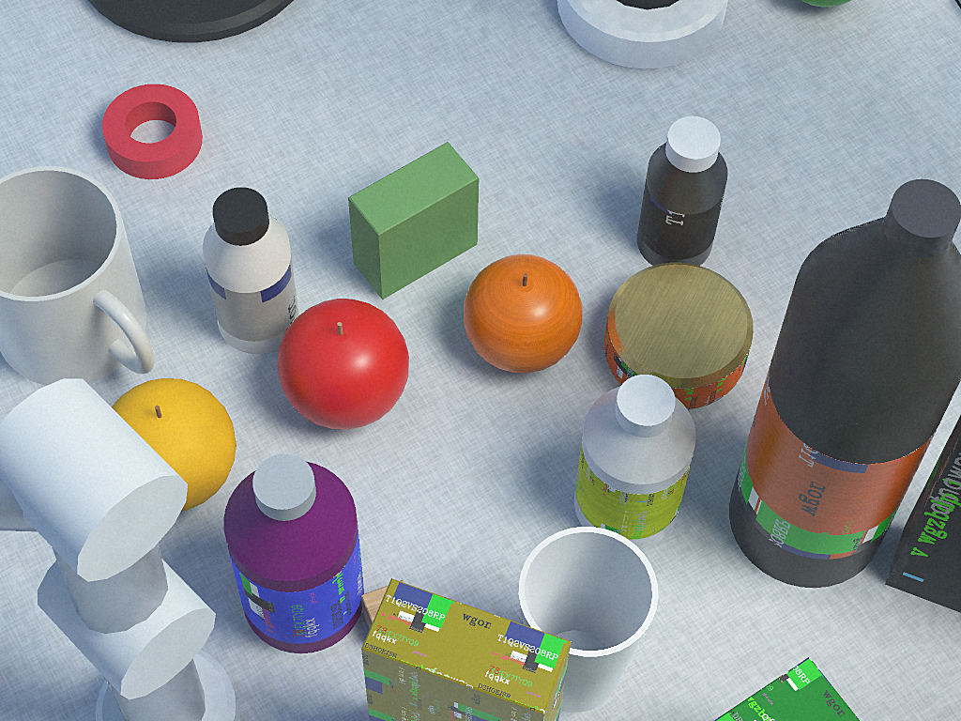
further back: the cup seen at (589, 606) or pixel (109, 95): Pixel (109, 95)
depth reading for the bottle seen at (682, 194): 108.6 centimeters
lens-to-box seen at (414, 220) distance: 109.0 centimeters
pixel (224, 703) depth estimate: 97.8 centimeters
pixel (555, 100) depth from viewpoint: 121.6 centimeters
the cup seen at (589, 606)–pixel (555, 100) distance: 36.4 centimeters
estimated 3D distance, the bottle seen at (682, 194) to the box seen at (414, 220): 15.5 centimeters
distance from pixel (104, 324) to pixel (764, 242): 40.3 centimeters
